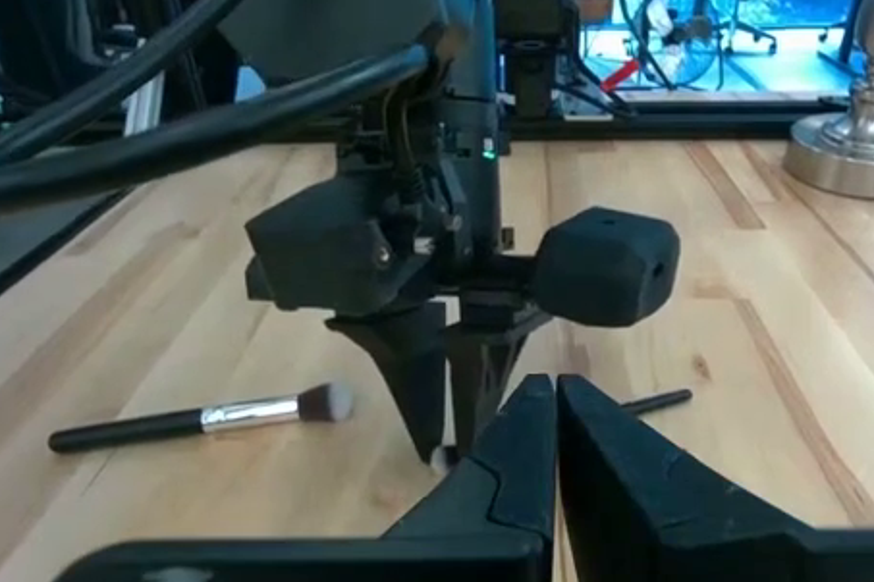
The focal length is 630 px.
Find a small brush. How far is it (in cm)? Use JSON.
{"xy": [321, 403], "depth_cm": 30.9}
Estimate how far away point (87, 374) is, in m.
0.346
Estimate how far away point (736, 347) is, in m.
0.356
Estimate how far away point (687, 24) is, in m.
3.666
